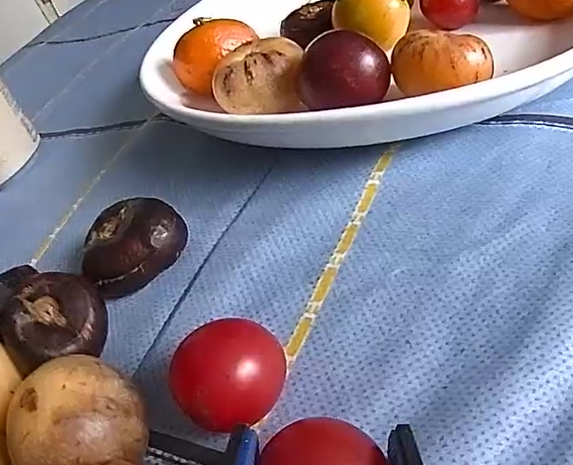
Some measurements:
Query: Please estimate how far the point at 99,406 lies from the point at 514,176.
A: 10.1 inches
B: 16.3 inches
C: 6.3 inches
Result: C
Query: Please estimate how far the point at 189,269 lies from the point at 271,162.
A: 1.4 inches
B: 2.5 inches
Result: B
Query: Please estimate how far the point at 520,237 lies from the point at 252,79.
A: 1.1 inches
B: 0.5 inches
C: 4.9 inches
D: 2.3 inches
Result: C
